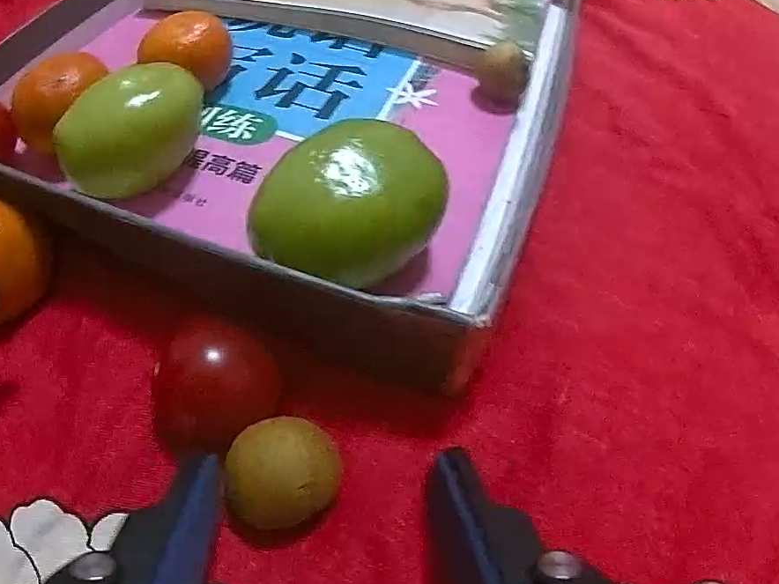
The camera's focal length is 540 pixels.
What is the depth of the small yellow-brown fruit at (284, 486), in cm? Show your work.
Actual span ≈ 2.7 cm
Endpoints: (268, 418), (296, 532)
Span in the image = √((296 − 268)² + (532 − 418)²) = 117 px
Depth = focal length × actual span / span in the image = 540 × 2.7 / 117 = 12.5 cm
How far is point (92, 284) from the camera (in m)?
0.158
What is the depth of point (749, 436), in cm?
12.2
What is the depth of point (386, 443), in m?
0.131
